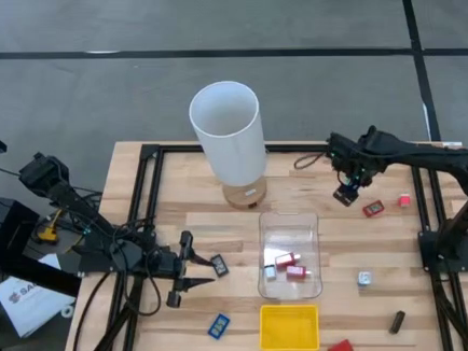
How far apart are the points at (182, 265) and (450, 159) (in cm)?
64.3
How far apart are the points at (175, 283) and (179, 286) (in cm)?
1.3
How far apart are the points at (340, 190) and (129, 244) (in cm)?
53.9
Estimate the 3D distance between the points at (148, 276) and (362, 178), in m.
0.585
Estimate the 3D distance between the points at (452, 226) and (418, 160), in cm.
23.9
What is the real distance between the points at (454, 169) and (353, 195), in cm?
29.1
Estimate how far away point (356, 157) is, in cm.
80.9
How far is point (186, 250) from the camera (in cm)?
84.2
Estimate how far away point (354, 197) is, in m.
0.930
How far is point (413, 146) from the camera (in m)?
0.741
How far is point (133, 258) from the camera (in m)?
0.740
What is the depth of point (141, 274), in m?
0.811
